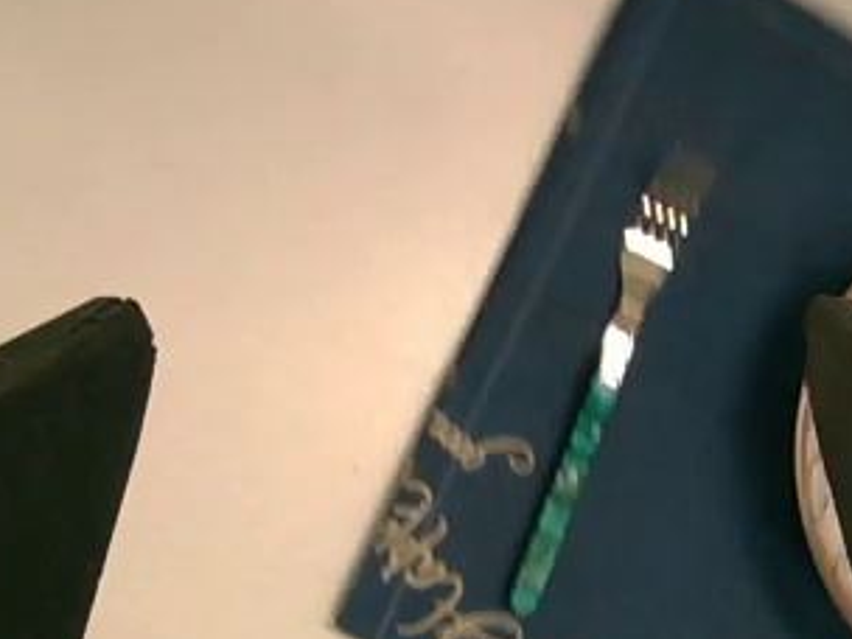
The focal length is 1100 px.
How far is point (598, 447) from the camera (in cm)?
47.9
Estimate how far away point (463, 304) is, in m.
0.478
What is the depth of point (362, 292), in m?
0.465
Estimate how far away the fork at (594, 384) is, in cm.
50.5
